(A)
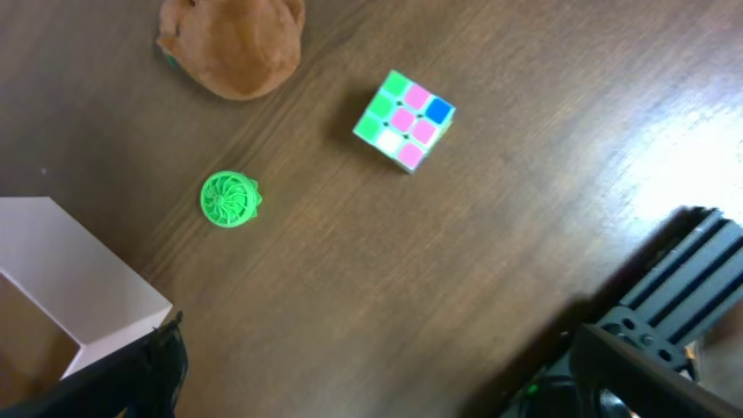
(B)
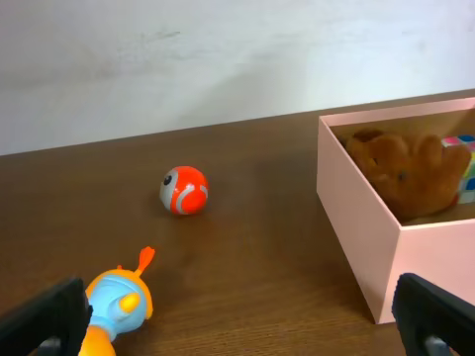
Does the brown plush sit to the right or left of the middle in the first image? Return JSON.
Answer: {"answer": "left"}
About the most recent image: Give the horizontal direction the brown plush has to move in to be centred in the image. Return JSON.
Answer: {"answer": "left"}
